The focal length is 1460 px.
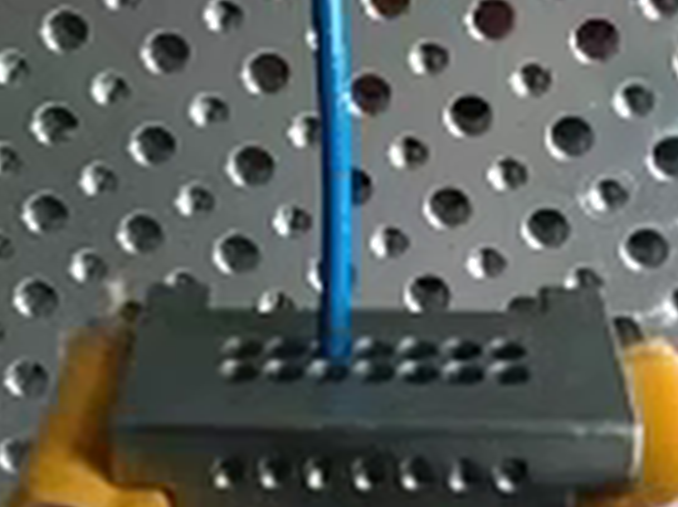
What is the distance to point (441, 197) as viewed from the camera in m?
0.295

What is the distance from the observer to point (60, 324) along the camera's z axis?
1.027 feet

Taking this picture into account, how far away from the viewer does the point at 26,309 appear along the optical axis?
0.313 metres

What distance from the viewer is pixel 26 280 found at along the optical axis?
30.9 cm

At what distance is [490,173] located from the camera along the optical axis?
0.943 feet

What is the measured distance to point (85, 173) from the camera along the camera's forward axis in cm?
29.7

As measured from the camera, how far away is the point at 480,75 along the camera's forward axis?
27.9 centimetres

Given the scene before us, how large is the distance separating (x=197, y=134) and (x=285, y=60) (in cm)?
2.4

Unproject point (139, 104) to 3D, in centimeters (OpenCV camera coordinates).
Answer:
(-3.9, -2.9, 28.9)

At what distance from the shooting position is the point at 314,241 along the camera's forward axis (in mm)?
296

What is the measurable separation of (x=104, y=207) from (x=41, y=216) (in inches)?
0.59

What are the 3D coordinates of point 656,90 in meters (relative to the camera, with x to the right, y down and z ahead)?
(0.060, -0.031, 0.276)

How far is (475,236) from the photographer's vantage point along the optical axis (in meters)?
0.294

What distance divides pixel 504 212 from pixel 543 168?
1.2 cm

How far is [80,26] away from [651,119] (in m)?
0.113

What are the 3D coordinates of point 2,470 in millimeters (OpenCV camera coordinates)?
(-75, 48, 331)

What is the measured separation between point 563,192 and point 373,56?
1.83 inches
